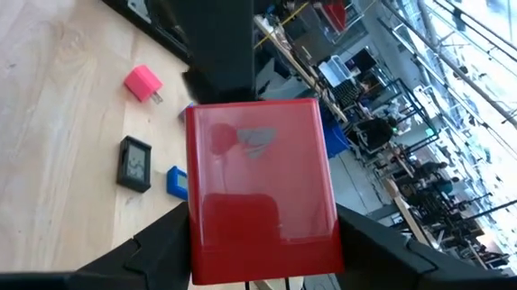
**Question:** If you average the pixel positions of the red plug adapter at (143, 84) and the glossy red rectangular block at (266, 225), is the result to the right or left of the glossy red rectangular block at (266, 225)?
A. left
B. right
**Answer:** A. left

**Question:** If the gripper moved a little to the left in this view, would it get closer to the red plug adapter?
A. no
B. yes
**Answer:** B. yes

